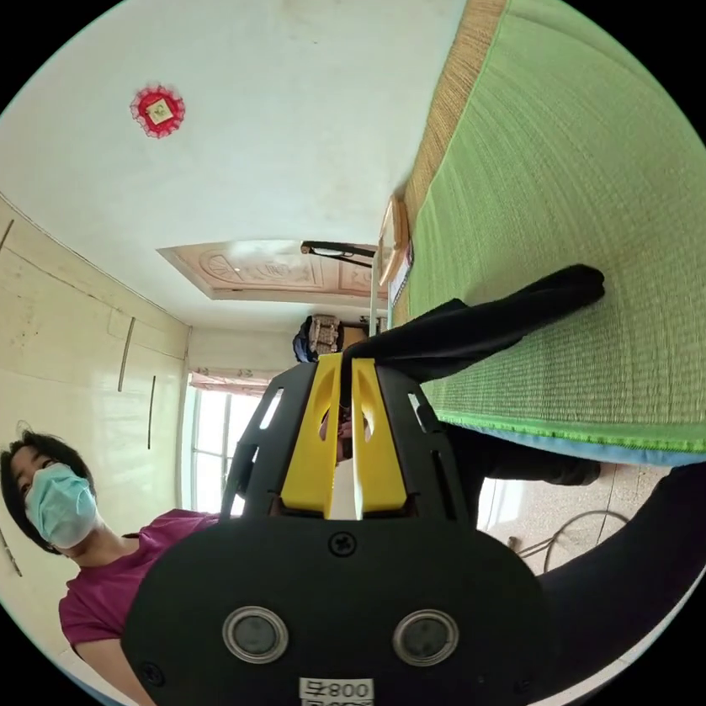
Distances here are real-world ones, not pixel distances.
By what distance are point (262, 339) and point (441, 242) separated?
4.109 metres

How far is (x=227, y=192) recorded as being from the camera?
50.68 inches

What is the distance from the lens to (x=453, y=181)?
677 mm

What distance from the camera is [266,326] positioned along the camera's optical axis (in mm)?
4217

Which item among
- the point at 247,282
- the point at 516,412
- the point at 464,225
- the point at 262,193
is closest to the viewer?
the point at 516,412

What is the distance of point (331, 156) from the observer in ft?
3.489

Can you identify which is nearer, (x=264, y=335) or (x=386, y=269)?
(x=386, y=269)

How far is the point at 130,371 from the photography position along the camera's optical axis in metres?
2.845

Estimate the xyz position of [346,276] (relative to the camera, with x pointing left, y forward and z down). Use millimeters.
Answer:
(74, 2666, -881)

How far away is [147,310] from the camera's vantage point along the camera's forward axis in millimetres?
3110

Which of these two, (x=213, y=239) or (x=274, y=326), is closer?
(x=213, y=239)

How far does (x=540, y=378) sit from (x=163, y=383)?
5283 millimetres

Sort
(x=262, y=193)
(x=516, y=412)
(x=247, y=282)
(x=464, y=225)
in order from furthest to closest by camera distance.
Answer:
(x=247, y=282) → (x=262, y=193) → (x=464, y=225) → (x=516, y=412)

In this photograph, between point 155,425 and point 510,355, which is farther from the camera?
point 155,425

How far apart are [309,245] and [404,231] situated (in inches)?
40.92

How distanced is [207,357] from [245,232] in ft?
11.382

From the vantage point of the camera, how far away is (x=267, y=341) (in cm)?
436.8

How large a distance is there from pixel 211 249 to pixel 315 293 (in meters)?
1.466

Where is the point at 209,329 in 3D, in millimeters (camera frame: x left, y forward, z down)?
(2978, 4390, -515)

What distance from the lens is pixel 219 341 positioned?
171.57 inches

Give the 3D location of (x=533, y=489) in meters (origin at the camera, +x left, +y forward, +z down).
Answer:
(-0.977, 0.924, 0.709)

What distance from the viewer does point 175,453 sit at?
4.059 m

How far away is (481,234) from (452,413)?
517 millimetres
